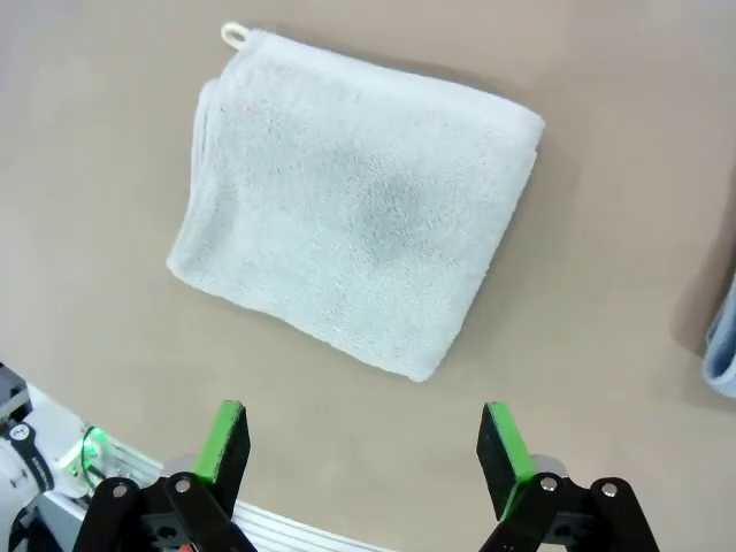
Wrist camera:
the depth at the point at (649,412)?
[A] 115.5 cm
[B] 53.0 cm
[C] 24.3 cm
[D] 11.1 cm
[C] 24.3 cm
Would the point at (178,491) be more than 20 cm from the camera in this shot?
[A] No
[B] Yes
[A] No
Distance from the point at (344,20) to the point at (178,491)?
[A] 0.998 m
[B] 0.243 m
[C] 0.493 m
[B] 0.243 m
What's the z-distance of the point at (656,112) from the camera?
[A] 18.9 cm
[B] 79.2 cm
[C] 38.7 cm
[A] 18.9 cm
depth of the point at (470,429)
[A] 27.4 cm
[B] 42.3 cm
[A] 27.4 cm
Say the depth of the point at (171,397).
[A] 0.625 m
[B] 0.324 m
[B] 0.324 m
